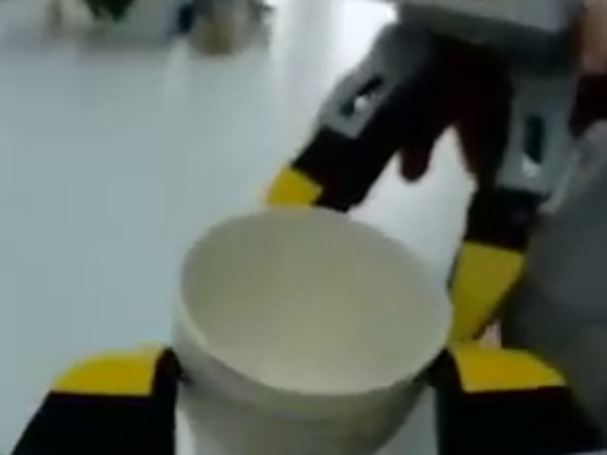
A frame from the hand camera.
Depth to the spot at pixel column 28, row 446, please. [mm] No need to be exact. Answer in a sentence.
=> The estimated depth of the spot at pixel column 28, row 446 from the camera is 69 millimetres.
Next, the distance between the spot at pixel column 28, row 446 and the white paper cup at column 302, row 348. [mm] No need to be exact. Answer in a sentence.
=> From the spot at pixel column 28, row 446 to the white paper cup at column 302, row 348 it is 66 millimetres.
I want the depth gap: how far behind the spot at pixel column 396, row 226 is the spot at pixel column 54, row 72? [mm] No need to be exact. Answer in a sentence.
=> The distance from the camera to the spot at pixel column 54, row 72 exceeds that to the spot at pixel column 396, row 226 by 193 millimetres.
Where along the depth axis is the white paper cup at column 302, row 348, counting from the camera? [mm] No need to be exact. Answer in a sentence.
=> From where the picture was taken, the white paper cup at column 302, row 348 is about 115 millimetres away.
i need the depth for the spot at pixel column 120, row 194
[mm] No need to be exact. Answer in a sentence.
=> From the look of it, the spot at pixel column 120, row 194 is 382 millimetres from the camera.
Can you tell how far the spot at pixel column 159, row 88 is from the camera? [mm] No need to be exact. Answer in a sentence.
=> The z-distance from the camera to the spot at pixel column 159, row 88 is 595 millimetres.
